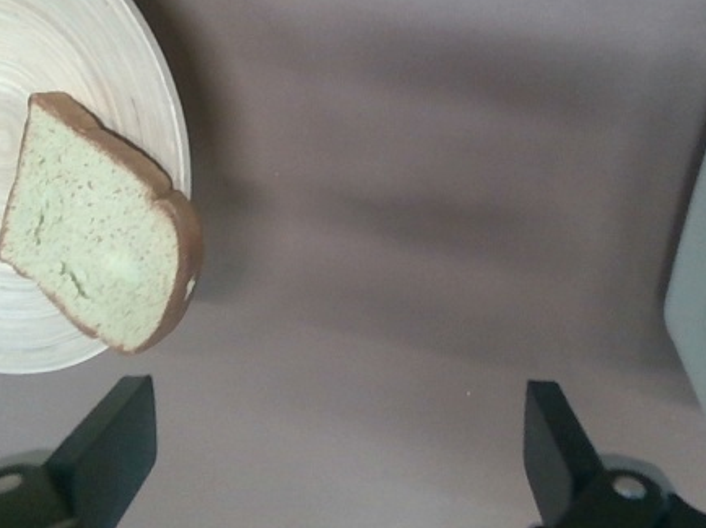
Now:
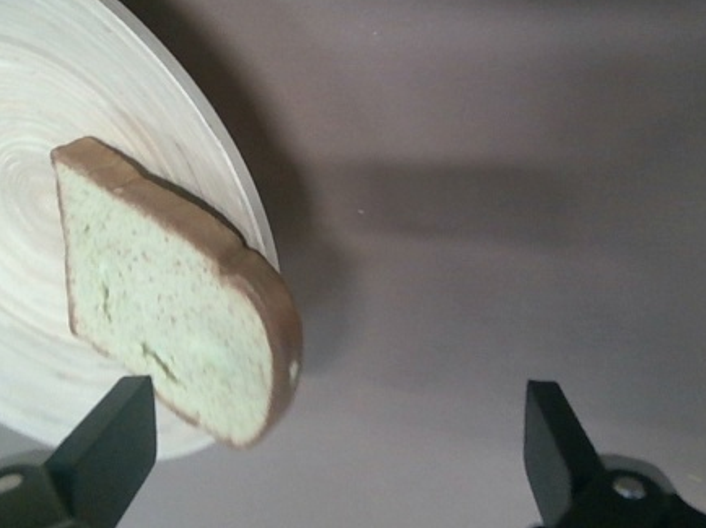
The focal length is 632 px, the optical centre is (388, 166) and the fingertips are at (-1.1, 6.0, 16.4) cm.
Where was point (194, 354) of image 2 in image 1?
[109, 270]
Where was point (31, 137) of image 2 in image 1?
[5, 79]
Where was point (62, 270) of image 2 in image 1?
[1, 197]
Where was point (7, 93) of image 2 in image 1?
out of view
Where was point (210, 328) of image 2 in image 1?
[130, 245]
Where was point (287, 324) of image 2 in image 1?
[194, 245]
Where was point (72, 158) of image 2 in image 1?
[47, 102]
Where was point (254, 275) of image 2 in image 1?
[178, 202]
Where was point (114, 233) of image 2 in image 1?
[67, 165]
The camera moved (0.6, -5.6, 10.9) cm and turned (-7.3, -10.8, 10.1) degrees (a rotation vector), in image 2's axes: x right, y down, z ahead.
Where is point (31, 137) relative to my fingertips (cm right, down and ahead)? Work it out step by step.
Match in image 1: (5, 79)
Lens distortion: small
With the camera's turn undone = (5, 79) rotated by (7.3, 10.8, -10.1) degrees = (132, 61)
Parallax in x = 132 - 31 = 101 px
Pixels from centre = 132 - 388 = -256 px
Depth = (focal length × move right - pixels from centre × move ahead) / parallax = (632 × 0.6 - (-256) × 10.9) / 101 = (379.2 - (-2790.4)) / 101 = 3169.6 / 101 = 31.4 cm
Right of the camera ≈ -17.9 cm
Down from the camera ≈ -1.5 cm
Offset = (right, down, depth) - fingertips = (-17.9, -1.5, 31.4) - (-1.1, 6.0, 16.4) = (-16.8, -7.5, 15.0) cm
Would closing now pinch that exact spot? no
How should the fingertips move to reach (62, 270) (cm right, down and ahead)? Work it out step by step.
Match in image 1: (1, 197)
Lens distortion: small
With the camera's turn undone = (1, 197) rotated by (7.3, 10.8, -10.1) degrees = (154, 169)
Parallax in y = 169 - 270 = -101 px
Pixels from centre = 169 - 166 = 3 px
Depth = (focal length × move down - pixels from centre × move ahead) / parallax = (632 × (-5.6) - 3 × 10.9) / (-101) = (-3539.2 - 32.7) / (-101) = -3571.9 / (-101) = 35.4 cm
Right of the camera ≈ -18.5 cm
Down from the camera ≈ 5.9 cm
Offset = (right, down, depth) - fingertips = (-18.5, 5.9, 35.4) - (-1.1, 6.0, 16.4) = (-17.4, -0.1, 19.0) cm
Would closing now pinch that exact spot? no
